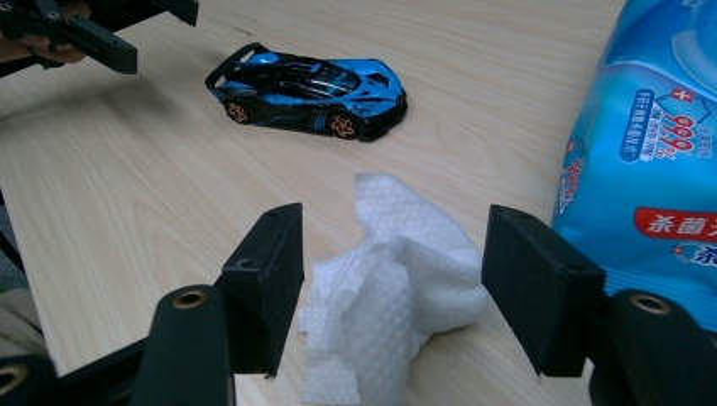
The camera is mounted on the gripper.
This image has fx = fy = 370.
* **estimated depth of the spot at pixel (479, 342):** 15.2cm
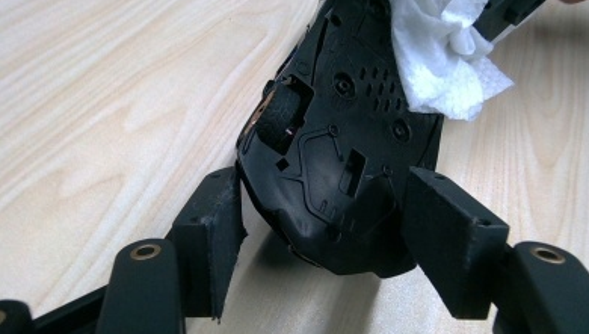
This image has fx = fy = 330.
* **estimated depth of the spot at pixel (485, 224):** 6.6cm
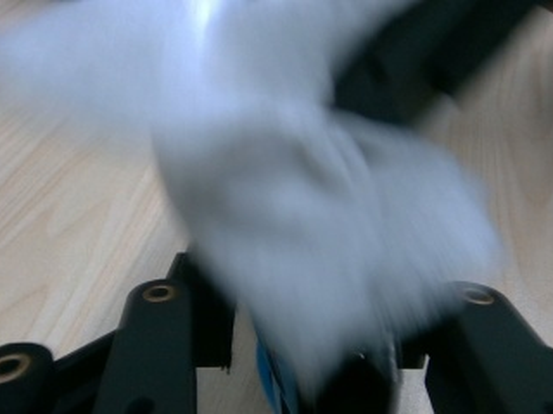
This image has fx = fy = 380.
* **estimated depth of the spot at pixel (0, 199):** 16.1cm
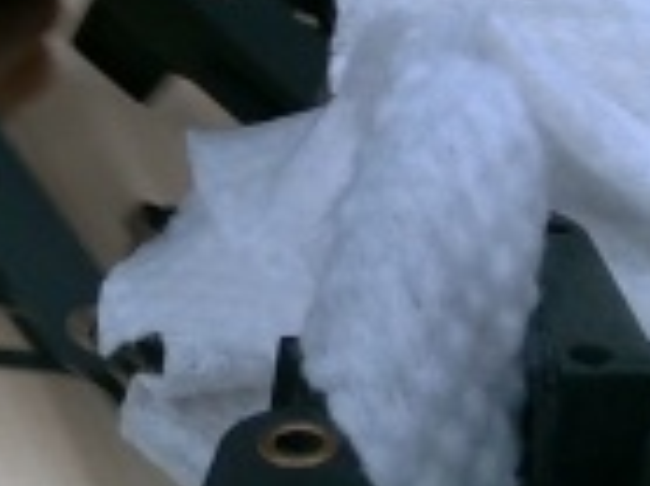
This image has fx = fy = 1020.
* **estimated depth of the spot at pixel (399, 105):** 9.0cm
